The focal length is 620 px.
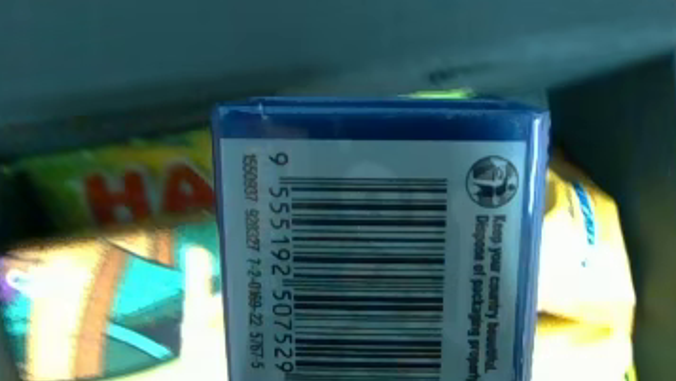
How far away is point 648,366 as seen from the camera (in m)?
0.206

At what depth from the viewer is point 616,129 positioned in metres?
0.211

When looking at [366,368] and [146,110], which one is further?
[146,110]

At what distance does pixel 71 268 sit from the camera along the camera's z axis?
0.542 feet

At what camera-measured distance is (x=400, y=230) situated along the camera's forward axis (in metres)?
0.070

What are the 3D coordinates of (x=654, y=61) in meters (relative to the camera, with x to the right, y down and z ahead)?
(0.100, -0.040, 0.189)

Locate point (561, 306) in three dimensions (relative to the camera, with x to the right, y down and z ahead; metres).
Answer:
(0.072, 0.037, 0.193)

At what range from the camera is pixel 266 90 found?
5.97 inches

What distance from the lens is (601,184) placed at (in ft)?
0.720

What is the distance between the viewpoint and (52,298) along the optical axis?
16.5 centimetres

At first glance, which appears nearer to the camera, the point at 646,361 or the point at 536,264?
the point at 536,264

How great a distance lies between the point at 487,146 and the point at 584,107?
17.6 centimetres

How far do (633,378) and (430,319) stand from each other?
0.164m

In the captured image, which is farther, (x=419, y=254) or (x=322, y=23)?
(x=322, y=23)

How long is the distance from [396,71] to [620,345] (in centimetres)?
11.8

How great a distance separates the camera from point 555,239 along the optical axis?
18.8 cm

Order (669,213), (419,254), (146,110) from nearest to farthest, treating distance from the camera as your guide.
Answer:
1. (419,254)
2. (146,110)
3. (669,213)

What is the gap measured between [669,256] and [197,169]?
155 millimetres

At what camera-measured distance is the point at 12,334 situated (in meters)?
0.166

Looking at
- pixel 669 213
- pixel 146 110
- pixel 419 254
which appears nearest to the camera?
pixel 419 254

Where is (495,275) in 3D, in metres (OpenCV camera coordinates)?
(0.018, 0.010, 0.070)

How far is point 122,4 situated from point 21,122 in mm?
38
